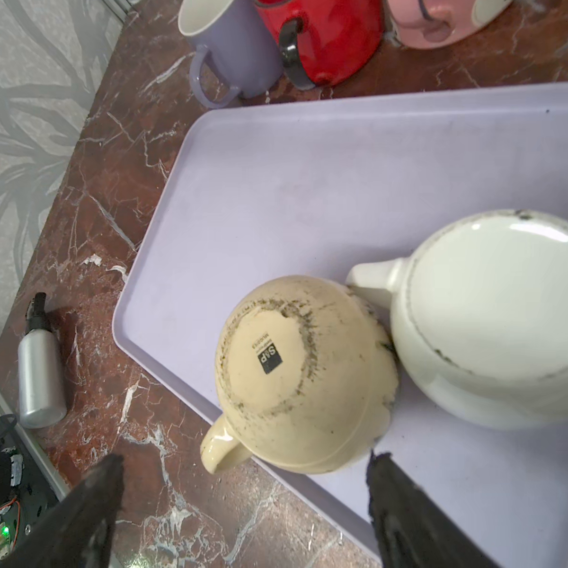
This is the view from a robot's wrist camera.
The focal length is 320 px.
If the robot picked up the cream mug near [294, 363], which horizontal direction would it need to carry it to reach the inverted white mug near [511, 320]?
Answer: right
Which is it for the inverted white mug near [511, 320] to reach the cream mug near [294, 363]: farther from the camera, or closer to it?
Answer: farther
